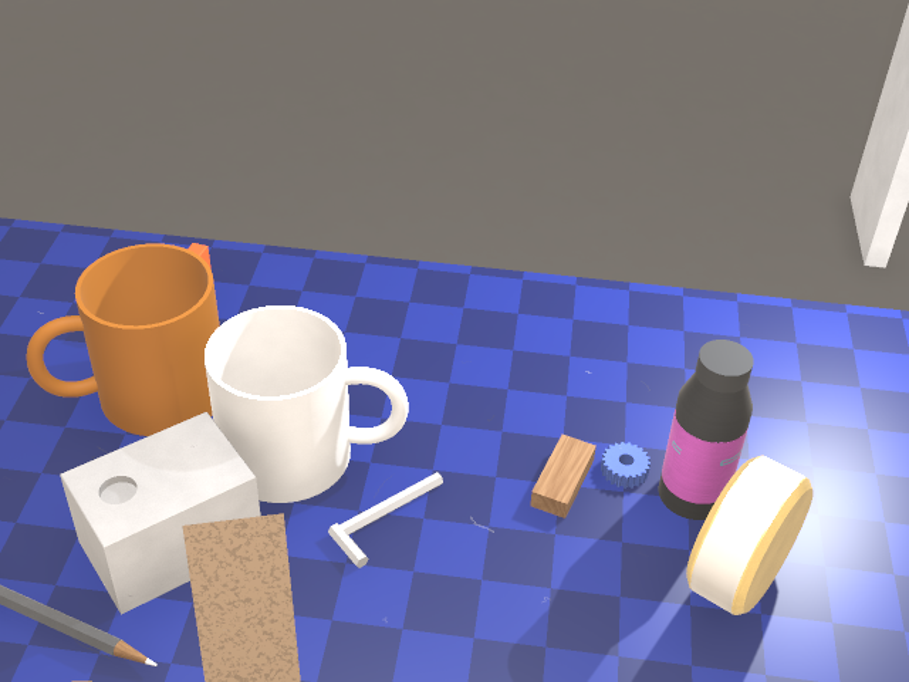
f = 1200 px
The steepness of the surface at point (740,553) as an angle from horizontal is 55 degrees.
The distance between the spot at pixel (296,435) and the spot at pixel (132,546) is 4.3in.
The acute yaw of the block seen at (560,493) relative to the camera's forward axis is 22 degrees.
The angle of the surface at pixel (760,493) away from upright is 80 degrees.
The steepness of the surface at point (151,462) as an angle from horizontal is 0 degrees.
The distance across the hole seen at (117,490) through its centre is 0.8in.
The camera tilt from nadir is 48 degrees.
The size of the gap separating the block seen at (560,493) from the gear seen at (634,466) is 0.2in.
